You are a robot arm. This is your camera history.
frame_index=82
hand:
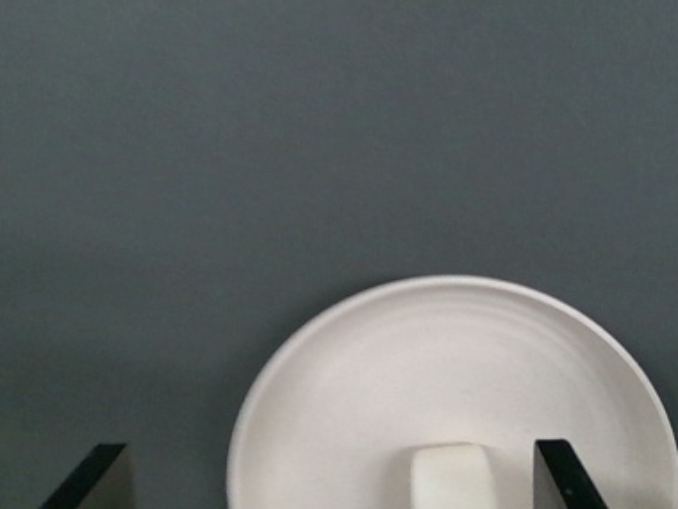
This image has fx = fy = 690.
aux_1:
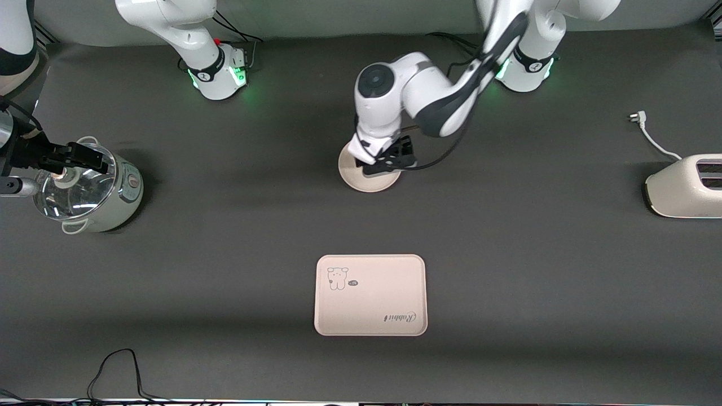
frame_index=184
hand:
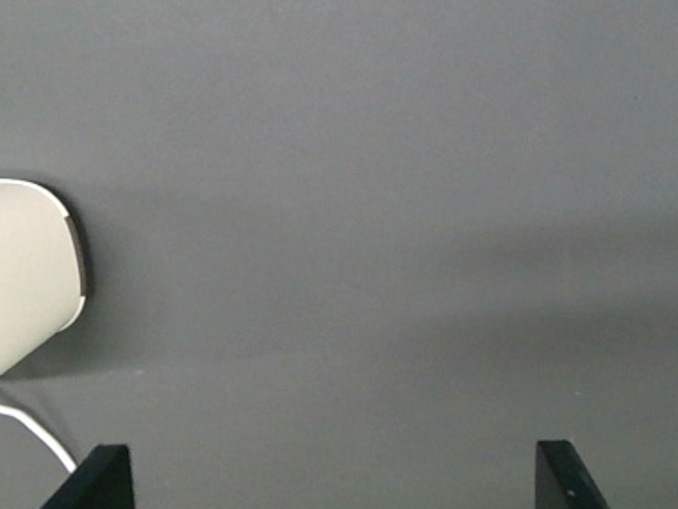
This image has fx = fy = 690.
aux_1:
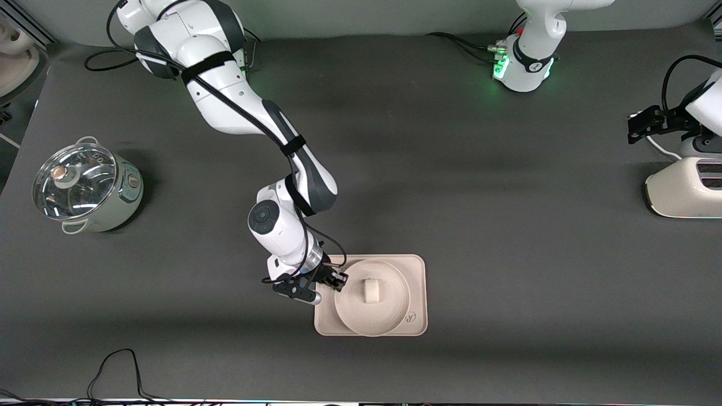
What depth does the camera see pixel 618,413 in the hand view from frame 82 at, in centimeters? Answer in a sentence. I'd estimate 30.2 cm.
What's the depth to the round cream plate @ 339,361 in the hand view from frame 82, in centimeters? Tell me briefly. Depth: 31.2 cm.
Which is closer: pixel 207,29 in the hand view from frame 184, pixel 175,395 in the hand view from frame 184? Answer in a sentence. Pixel 207,29 in the hand view from frame 184 is closer.
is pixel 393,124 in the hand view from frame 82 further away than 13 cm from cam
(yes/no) Yes.
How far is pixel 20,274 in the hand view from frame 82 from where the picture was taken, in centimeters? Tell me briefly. 33.7 cm or so.
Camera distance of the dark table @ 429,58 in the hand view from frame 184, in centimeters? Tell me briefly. Around 52.6 cm.
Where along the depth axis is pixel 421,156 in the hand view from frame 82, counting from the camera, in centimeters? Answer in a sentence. It's roughly 30.3 cm from the lens.
